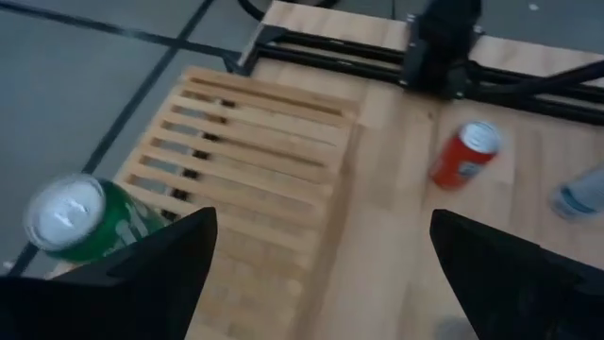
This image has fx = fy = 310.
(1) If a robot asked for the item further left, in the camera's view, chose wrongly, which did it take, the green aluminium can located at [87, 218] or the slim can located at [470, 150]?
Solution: the slim can
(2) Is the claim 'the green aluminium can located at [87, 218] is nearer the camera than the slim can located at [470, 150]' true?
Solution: yes
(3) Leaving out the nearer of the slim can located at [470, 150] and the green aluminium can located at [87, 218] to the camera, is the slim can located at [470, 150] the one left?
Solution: yes
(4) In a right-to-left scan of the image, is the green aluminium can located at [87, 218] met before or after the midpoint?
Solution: after
